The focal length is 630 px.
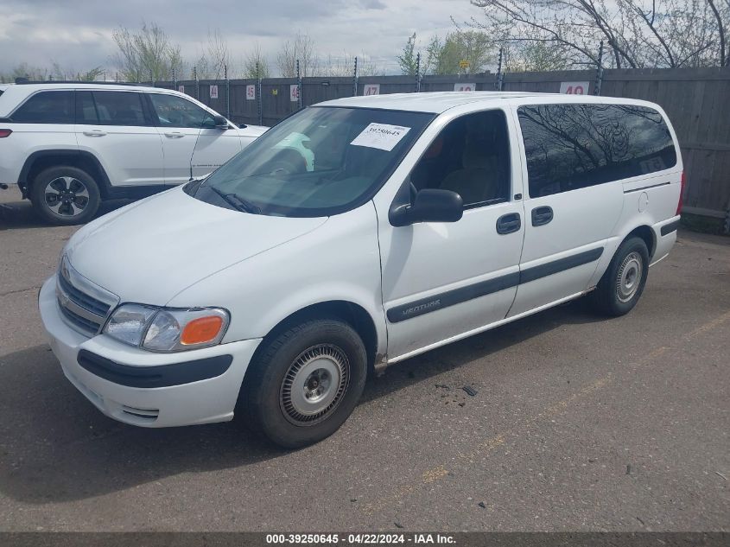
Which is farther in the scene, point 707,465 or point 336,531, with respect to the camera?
point 707,465

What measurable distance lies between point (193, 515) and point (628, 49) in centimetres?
1322

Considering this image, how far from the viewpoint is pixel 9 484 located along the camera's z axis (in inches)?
119

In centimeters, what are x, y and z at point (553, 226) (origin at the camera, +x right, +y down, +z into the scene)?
(132, -33, 442)

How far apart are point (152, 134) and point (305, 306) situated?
6.63 metres

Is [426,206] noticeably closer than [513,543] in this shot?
No

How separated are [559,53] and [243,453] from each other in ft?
40.9

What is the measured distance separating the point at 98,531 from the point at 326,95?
13499 millimetres

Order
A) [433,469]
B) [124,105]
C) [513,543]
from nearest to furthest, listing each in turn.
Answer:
[513,543] < [433,469] < [124,105]

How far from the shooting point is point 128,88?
8.88m

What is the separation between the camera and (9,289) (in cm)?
582

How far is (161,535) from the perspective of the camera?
2730mm

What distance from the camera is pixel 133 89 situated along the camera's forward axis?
893 centimetres

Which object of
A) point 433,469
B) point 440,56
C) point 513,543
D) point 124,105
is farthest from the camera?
point 440,56

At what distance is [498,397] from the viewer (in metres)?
4.04

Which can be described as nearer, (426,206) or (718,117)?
(426,206)

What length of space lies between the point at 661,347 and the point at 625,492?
2.15 metres

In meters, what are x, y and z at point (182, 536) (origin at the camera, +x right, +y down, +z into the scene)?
(-0.79, 1.13, 2.73)

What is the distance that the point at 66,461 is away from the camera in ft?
10.6

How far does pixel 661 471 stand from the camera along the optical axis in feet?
10.8

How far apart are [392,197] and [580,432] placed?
1.74m

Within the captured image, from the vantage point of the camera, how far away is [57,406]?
374cm

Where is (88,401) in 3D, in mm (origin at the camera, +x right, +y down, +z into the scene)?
(-1658, 767, 3787)
